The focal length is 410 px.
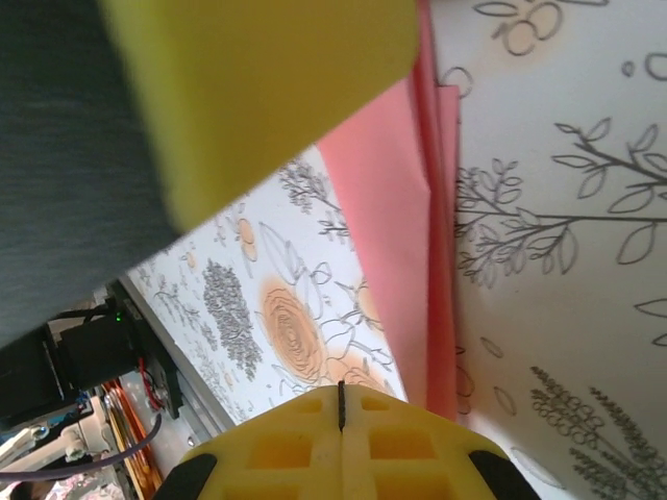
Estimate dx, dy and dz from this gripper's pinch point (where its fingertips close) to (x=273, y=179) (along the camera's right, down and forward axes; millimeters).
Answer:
(-22, -58, 39)

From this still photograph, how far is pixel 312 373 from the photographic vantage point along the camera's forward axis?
5.96 inches

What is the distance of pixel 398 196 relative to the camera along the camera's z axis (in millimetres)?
88

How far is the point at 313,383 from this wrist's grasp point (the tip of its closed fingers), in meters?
0.06

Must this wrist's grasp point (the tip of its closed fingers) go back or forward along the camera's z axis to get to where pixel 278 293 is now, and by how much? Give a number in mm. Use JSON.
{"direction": "forward", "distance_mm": 60}

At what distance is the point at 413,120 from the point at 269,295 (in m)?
0.10

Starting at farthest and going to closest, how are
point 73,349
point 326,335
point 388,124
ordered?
1. point 73,349
2. point 326,335
3. point 388,124

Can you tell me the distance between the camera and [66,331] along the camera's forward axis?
378mm

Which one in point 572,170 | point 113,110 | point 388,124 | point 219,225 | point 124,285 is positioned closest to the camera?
point 113,110

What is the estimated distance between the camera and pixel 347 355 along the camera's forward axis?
129mm

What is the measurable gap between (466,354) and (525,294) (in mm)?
22

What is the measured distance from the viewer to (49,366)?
35.7 centimetres

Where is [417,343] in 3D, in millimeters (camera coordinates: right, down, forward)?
(19, 22, 96)

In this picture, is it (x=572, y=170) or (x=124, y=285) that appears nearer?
(x=572, y=170)

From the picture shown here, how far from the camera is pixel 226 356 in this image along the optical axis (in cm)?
22.5

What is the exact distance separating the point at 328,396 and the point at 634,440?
0.05 metres

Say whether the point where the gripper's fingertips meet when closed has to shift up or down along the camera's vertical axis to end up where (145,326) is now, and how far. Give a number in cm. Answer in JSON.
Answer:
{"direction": "down", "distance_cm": 3.7}

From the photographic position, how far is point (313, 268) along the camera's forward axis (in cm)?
13.0

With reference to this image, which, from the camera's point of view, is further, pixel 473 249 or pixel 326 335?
pixel 326 335

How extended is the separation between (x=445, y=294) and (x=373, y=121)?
4.0 centimetres

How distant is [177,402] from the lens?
0.36 m

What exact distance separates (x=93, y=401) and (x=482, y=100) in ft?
4.96

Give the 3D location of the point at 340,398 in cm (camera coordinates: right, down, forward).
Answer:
(0.1, 3.0, 8.2)

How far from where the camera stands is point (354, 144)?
0.09m

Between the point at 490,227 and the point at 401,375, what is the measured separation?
0.153 ft

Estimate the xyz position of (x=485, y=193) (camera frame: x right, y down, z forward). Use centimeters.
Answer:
(2.8, -1.1, 7.6)

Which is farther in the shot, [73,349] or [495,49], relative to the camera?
[73,349]
